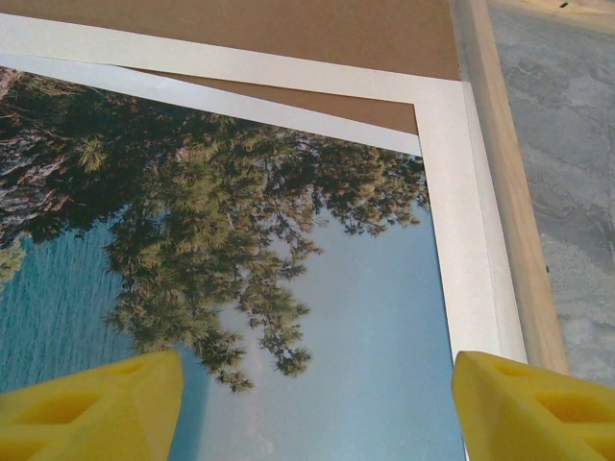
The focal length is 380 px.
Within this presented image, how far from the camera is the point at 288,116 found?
23.2cm

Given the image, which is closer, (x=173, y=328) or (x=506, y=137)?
(x=173, y=328)

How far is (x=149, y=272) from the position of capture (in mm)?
184

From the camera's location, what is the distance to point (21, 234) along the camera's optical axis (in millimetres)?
175

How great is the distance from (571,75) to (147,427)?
0.39 m

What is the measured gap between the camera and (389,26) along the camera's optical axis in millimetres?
278

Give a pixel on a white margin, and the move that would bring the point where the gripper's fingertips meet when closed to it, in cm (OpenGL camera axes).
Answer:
(447, 192), offset (8.6, 6.0, -15.1)

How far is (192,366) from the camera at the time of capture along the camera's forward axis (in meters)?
0.18

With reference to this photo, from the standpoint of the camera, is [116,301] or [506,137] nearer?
[116,301]

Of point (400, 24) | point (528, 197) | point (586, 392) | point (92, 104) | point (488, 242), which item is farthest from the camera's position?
point (400, 24)

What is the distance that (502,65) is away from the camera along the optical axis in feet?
0.98

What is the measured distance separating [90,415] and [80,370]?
126 millimetres

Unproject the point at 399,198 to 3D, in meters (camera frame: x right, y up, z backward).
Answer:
(0.054, 0.020, -0.233)

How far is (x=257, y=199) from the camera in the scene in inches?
8.27

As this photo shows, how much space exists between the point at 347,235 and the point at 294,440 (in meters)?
0.11

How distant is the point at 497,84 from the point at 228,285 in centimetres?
25.3

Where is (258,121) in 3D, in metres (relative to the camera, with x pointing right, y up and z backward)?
(-0.032, 0.065, -0.225)

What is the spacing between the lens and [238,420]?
174 millimetres
